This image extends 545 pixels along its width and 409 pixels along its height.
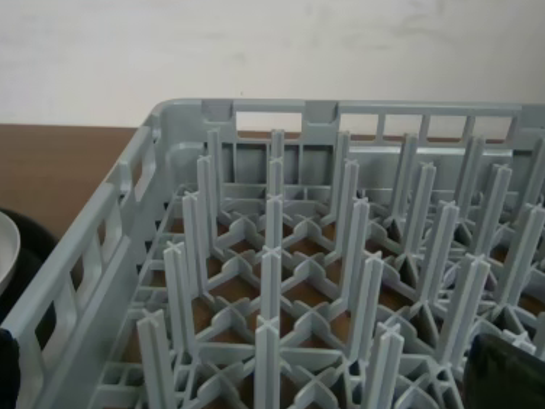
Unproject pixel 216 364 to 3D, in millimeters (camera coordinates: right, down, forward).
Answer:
(-34, 96, 286)

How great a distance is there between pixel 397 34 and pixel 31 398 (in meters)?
0.52

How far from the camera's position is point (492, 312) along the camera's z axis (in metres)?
0.33

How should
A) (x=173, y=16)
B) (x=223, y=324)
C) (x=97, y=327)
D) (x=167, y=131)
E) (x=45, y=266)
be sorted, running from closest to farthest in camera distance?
(x=45, y=266) < (x=97, y=327) < (x=223, y=324) < (x=167, y=131) < (x=173, y=16)

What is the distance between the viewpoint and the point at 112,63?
0.59 m

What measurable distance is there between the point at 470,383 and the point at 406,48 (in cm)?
53.3

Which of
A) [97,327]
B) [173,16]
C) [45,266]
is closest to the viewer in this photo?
[45,266]

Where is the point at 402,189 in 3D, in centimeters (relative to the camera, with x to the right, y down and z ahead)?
(11.9, -1.5, 44.4)

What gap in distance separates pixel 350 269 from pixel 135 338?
0.488 ft

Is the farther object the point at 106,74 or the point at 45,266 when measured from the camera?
the point at 106,74

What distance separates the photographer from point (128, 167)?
1.043 ft

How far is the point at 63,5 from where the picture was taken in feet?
1.82

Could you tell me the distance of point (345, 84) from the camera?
59.4 cm

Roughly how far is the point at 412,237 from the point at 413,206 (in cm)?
2.6

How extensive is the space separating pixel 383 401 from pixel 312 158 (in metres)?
0.26

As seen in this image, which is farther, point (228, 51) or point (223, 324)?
point (228, 51)

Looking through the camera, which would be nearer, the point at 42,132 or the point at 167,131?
the point at 167,131

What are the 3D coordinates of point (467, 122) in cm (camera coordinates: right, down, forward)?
(17.3, -7.4, 42.8)

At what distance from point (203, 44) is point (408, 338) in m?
0.42

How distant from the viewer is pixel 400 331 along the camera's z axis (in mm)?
313

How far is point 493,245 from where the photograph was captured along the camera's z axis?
1.379 feet

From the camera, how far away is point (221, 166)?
44.7cm

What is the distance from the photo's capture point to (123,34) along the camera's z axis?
570mm
